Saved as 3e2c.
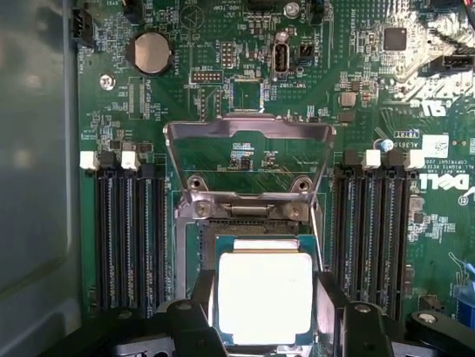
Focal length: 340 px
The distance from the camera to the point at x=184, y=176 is 178 mm.
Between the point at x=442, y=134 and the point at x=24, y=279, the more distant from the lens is the point at x=442, y=134.
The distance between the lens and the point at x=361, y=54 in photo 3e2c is 172 mm.
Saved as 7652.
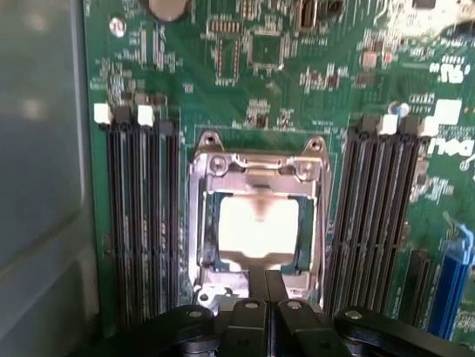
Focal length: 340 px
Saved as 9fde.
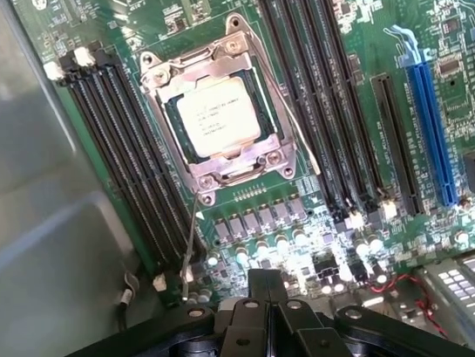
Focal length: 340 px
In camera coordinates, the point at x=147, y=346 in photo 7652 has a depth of 86 mm.
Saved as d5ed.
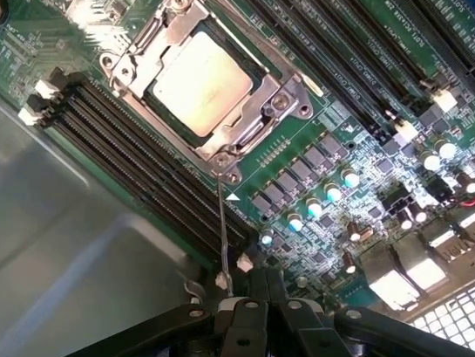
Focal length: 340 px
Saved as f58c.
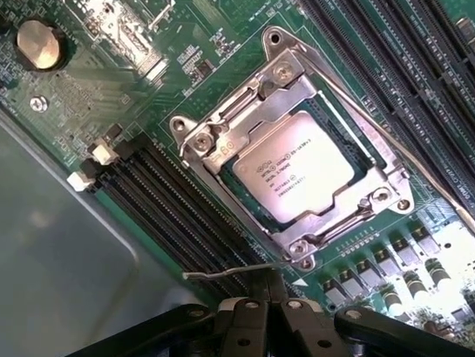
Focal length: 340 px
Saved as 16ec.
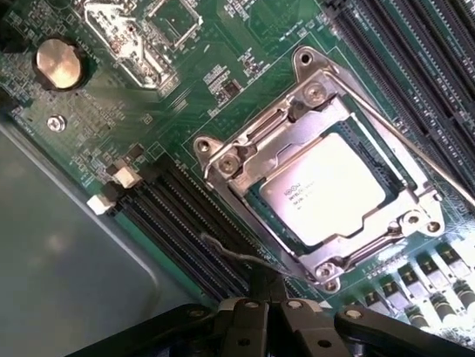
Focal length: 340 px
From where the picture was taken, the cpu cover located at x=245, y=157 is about 149 mm away.
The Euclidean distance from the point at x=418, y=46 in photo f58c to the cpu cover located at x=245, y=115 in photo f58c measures 72 mm.
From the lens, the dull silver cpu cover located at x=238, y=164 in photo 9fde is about 212 mm away.
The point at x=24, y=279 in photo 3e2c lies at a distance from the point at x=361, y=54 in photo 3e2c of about 188 mm.
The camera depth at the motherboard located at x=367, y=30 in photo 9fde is 194 mm.
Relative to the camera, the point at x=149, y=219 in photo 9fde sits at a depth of 233 mm.
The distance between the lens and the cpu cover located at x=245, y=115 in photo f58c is 146 mm.
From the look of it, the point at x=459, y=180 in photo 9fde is 215 mm from the camera.
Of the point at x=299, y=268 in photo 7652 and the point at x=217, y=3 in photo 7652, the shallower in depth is the point at x=217, y=3 in photo 7652.
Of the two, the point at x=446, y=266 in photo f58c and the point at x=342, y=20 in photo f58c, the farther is the point at x=446, y=266 in photo f58c.
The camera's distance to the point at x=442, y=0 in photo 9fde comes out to 187 mm.
